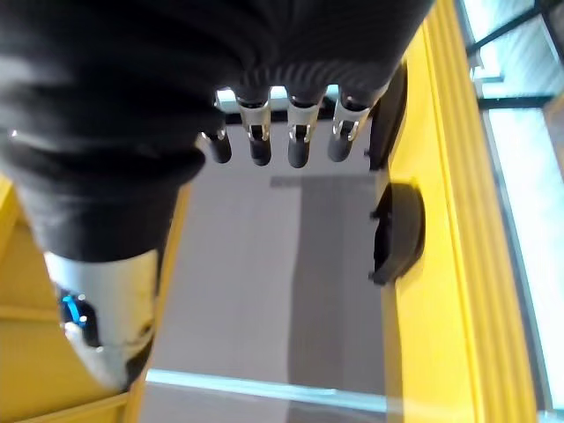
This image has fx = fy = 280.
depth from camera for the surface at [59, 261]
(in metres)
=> 0.084 metres
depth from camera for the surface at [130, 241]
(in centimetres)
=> 8.2 centimetres
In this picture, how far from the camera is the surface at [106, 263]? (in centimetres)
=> 8.6 centimetres
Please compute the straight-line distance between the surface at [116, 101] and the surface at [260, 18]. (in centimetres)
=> 4.4 centimetres
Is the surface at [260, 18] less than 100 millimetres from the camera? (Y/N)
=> Y
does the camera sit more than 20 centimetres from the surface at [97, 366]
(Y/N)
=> N
